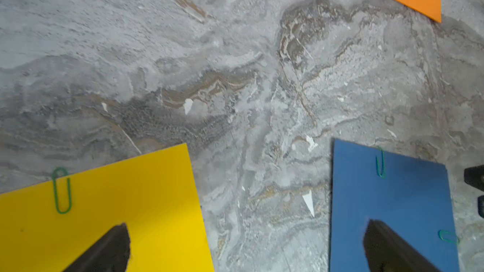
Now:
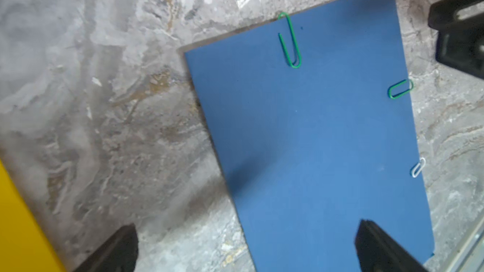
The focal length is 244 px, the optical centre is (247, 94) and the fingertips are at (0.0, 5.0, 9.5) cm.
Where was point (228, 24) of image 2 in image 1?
[304, 160]
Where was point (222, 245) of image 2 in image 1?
out of view
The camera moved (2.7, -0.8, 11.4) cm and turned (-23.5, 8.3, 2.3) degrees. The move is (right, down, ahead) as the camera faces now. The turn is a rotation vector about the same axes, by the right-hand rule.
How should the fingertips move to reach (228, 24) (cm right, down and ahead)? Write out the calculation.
Same point in image 1: (304, 160)
Lens distortion: small
Corrected for the turn = (304, 160) rotated by (23.5, -8.3, -2.3) degrees = (267, 56)
Shift in x = 267 - 228 = 39 px
Pixels from centre = 267 - 247 = 20 px
Depth = (focal length × move right - pixels from centre × move ahead) / shift = (244 × 2.7 - 20 × 11.4) / 39 = (658.8 - 228) / 39 = 430.8 / 39 = 11.0 cm
Right of the camera ≈ -0.9 cm
Down from the camera ≈ -3.0 cm
Offset = (right, down, depth) - fingertips = (-0.9, -3.0, 11.0) - (0.0, 5.0, 9.5) = (-0.9, -8.0, 1.5) cm
Would closing now pinch that exact spot? no
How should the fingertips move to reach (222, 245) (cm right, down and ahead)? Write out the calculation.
Same point in image 1: out of view, so can't triangulate
Estimated depth ≈ 12.4 cm
Right of the camera ≈ -1.3 cm
Down from the camera ≈ 7.2 cm
Offset = (right, down, depth) - fingertips = (-1.3, 7.2, 12.4) - (0.0, 5.0, 9.5) = (-1.3, 2.2, 2.9) cm
Would closing now pinch that exact spot? no
